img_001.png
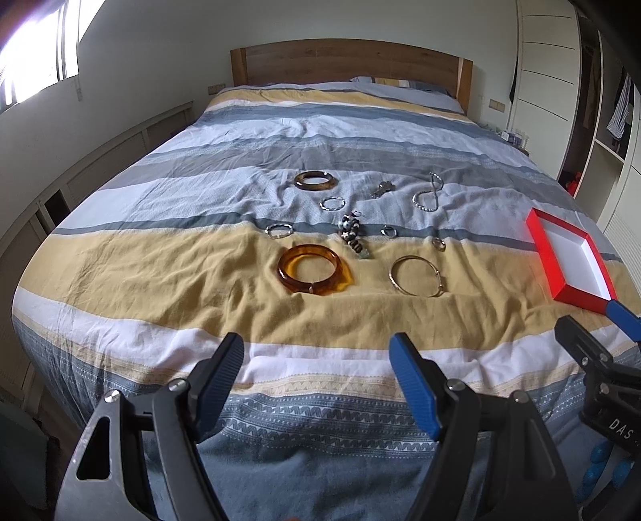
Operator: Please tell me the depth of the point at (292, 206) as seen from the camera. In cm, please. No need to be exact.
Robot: ~38 cm
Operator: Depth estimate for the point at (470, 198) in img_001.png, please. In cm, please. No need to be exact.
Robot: ~42 cm
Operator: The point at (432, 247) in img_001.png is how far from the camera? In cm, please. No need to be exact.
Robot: ~31 cm
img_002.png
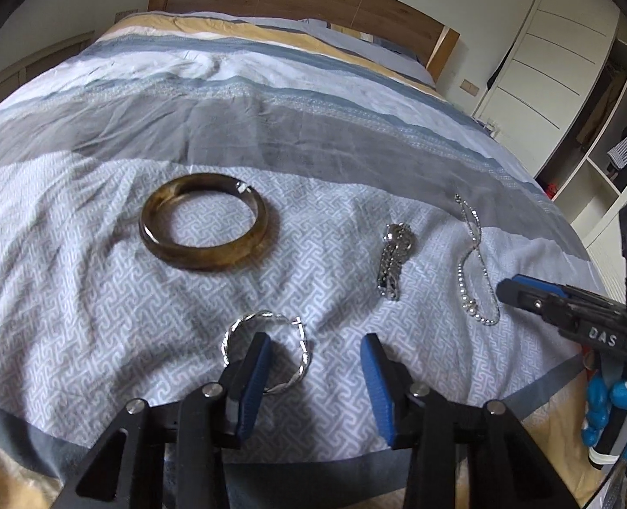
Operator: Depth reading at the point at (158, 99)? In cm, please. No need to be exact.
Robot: ~23 cm
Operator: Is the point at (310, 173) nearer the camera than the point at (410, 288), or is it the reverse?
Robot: The point at (410, 288)
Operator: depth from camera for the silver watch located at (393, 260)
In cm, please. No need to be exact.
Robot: ~17 cm
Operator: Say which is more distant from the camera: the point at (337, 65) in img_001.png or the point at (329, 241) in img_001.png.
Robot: The point at (337, 65) in img_001.png
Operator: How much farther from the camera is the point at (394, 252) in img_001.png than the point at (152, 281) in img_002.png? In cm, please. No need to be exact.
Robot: 20 cm
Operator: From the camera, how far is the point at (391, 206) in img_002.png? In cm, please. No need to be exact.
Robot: ~21 cm
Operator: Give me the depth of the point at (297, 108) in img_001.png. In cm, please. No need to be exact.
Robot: ~100 cm
